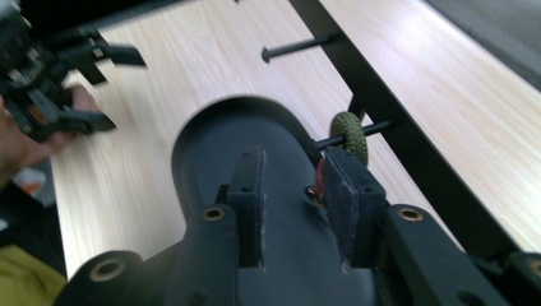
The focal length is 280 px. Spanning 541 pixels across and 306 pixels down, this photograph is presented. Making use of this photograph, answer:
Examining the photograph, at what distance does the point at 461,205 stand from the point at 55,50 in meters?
0.360

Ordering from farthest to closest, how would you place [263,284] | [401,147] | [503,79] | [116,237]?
[503,79], [116,237], [263,284], [401,147]

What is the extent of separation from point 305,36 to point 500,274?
42.0cm

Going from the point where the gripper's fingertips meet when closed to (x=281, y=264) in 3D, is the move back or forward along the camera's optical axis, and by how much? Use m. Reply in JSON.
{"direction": "forward", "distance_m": 0.162}

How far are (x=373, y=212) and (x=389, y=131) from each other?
6.7 cm

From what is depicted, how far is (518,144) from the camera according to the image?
32.7cm

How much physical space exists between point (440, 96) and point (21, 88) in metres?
0.468

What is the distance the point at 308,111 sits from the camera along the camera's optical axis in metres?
0.358

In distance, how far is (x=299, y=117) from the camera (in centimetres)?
35.4

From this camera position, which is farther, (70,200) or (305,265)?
(70,200)

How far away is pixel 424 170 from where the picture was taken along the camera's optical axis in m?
0.120

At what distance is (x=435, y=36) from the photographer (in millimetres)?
415

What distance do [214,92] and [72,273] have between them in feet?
0.851

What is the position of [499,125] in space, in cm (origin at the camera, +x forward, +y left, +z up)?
(34.0, -28.5, 3.5)

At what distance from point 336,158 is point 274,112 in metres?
0.256

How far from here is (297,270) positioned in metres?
0.271

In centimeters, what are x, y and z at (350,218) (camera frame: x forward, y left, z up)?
(7.5, -2.2, -1.8)

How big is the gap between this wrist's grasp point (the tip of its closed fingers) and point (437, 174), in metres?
0.060

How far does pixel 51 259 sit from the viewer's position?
354 millimetres

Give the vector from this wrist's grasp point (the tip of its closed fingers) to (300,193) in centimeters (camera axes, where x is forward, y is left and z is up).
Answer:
(19.5, -2.5, -3.5)

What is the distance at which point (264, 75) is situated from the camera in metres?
0.388

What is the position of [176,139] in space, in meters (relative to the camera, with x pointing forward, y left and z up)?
(0.310, 0.104, 0.016)

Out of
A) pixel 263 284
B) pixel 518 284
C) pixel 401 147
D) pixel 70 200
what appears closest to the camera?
pixel 518 284

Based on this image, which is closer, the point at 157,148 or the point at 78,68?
the point at 78,68

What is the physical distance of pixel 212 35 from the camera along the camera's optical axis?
0.427 meters

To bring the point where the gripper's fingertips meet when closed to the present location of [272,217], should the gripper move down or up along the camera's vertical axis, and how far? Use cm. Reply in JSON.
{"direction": "down", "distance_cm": 6.0}

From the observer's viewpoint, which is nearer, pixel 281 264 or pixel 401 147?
pixel 401 147
